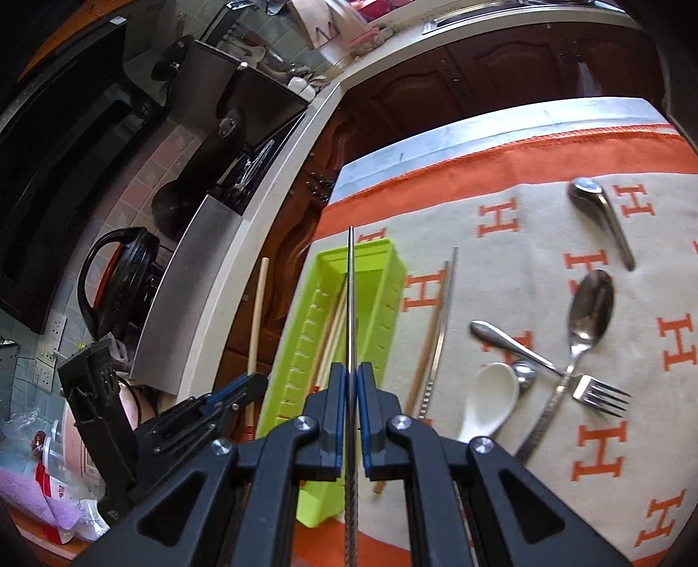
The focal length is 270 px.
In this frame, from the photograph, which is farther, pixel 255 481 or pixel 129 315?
pixel 129 315

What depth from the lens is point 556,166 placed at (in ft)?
0.692

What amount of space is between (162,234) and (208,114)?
1.584ft

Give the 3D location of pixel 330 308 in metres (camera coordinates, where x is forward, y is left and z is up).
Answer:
(0.345, 0.026, -0.010)

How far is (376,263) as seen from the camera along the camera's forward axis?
0.313 metres

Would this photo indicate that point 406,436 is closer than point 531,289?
Yes

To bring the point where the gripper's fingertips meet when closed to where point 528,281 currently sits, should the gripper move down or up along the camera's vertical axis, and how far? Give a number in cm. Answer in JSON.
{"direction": "up", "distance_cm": 5.4}

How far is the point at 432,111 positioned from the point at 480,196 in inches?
24.22

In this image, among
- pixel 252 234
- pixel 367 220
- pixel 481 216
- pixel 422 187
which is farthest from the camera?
pixel 252 234

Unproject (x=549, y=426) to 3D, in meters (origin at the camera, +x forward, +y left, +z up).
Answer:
(0.142, -0.150, -0.095)

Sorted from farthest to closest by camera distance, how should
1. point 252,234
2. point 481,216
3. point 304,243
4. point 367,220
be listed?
point 304,243 → point 252,234 → point 367,220 → point 481,216

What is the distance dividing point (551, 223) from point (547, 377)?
150mm

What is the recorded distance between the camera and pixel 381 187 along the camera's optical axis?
0.392 metres

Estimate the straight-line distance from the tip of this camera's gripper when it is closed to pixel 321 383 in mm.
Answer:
181

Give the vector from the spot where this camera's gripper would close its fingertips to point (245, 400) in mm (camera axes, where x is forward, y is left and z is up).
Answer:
(57, 82, -41)

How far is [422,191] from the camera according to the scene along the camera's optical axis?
33.4 cm

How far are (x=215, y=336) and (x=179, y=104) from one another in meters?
0.937

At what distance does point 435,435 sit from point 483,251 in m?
0.222

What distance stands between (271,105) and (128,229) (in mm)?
582

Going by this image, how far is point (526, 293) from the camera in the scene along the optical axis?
198 mm

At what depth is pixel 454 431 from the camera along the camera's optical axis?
0.191m

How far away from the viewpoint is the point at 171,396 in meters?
0.379

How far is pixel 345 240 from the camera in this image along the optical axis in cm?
39.4

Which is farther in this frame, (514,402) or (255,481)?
(514,402)

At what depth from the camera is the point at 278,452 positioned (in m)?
0.065

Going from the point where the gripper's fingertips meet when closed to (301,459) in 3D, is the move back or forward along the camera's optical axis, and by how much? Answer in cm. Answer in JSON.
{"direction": "back", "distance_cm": 6.1}

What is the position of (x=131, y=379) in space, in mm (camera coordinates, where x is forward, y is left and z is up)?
(297, 340, -123)
